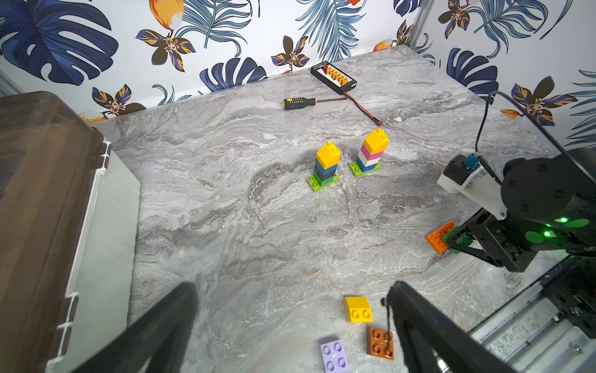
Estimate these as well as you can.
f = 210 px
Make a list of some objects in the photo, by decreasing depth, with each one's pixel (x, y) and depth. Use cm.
1. screwdriver: [299, 103], 57.9 cm
2. toy block tower: [374, 145], 40.8 cm
3. yellow toy block: [377, 142], 40.6 cm
4. orange toy block: [434, 239], 38.9 cm
5. toy block tower: [327, 160], 38.6 cm
6. yellow toy block: [328, 156], 38.3 cm
7. yellow toy block: [358, 310], 31.0 cm
8. orange toy block: [378, 345], 29.2 cm

